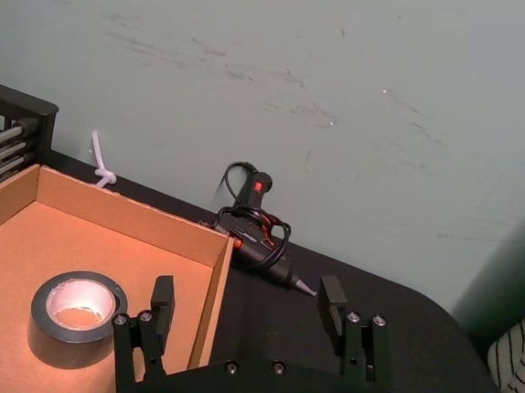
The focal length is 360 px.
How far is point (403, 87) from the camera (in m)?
0.369
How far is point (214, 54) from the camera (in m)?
0.385
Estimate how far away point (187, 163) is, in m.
0.435
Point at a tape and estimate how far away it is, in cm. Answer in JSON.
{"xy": [74, 306], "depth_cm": 25.9}
